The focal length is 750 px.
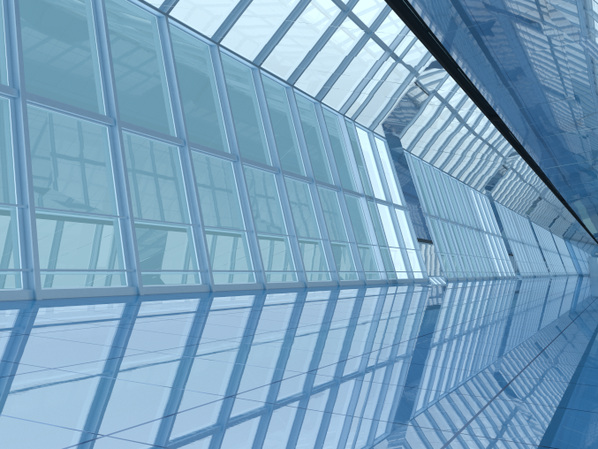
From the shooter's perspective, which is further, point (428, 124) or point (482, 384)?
point (428, 124)

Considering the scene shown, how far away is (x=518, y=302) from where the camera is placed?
15.3 metres

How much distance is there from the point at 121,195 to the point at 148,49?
111 feet

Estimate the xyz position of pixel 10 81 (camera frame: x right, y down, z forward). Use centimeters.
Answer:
(-343, -161, 863)

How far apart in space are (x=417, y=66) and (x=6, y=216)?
37.9 meters

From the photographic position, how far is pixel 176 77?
1247cm

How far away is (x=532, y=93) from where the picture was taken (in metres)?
14.4

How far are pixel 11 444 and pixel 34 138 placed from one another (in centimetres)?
4500

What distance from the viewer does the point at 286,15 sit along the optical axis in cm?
1068

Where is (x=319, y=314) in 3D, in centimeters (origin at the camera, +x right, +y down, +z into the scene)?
(21, 93, 906)

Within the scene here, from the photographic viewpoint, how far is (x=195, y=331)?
6406 millimetres

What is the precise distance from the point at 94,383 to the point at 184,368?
2.41 feet

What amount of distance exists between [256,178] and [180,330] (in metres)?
30.1

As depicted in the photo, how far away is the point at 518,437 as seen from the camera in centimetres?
342

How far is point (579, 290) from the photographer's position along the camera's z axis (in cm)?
2759

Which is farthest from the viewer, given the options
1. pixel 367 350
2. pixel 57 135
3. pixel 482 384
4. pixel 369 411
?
pixel 57 135

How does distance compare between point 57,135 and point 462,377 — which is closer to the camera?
point 462,377

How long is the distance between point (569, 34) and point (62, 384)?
31.2 feet

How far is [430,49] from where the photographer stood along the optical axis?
36.6 feet

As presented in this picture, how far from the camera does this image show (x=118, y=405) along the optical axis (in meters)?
3.39

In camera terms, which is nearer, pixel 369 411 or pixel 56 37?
pixel 369 411

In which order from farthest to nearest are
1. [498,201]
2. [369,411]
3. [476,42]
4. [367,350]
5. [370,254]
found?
[498,201] > [370,254] > [476,42] > [367,350] > [369,411]

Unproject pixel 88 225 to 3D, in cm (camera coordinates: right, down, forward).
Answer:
(-1132, 12, 4158)
